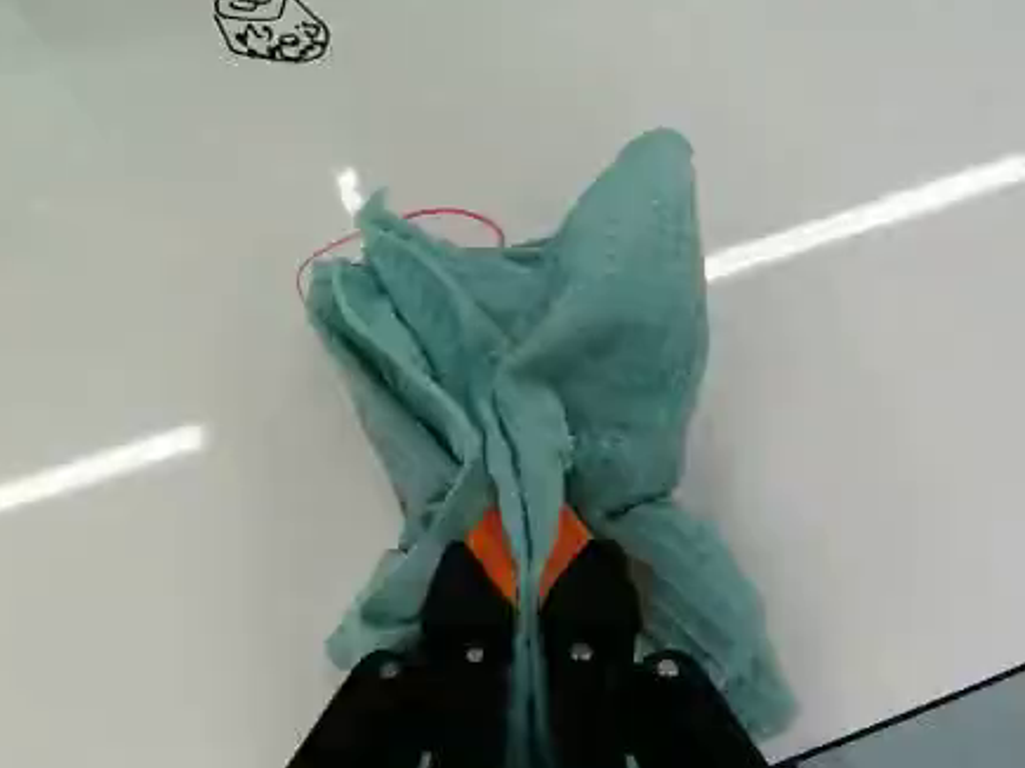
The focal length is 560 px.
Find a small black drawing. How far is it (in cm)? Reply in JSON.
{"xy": [272, 22], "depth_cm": 29.8}
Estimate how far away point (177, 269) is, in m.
0.262
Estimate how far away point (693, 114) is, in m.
0.265
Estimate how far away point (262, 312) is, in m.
0.253
